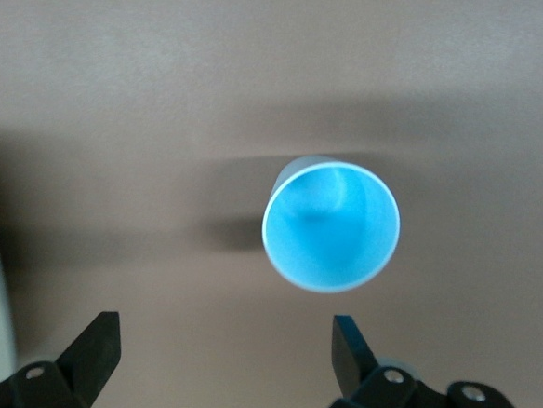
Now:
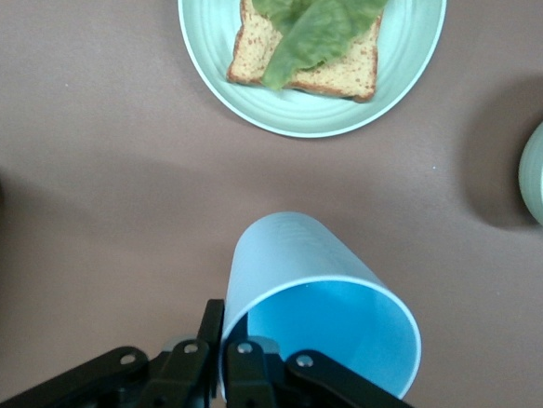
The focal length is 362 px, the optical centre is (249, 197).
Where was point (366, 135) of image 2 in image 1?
out of view
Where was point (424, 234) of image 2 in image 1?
[483, 24]
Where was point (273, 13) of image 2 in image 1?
out of view
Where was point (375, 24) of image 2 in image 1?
out of view
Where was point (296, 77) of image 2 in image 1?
out of view
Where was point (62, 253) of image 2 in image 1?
[69, 197]
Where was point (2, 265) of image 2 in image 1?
[16, 230]
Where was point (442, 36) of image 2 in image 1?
out of view
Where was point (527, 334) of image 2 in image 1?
out of view
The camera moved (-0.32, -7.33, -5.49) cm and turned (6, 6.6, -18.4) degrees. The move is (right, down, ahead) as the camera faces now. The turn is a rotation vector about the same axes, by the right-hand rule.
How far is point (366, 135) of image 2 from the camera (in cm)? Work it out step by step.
Match in image 1: out of view, so can't triangulate
Estimated depth: about 30.8 cm
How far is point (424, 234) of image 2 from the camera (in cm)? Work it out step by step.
Match in image 1: (483, 24)
Lens distortion: small
Corrected for the turn = (483, 24) rotated by (-6, -6.6, 18.4) degrees = (454, 145)
Disparity in y = 145 - 234 = -89 px
Pixels from centre = 145 - 197 = -52 px
Depth = (focal length * move down - pixels from centre * move ahead) / disparity = (362 * (-7.33) - (-52) * (-5.49)) / (-89) = (-2653.46 - 285.48) / (-89) = -2938.94 / (-89) = 33.0 cm
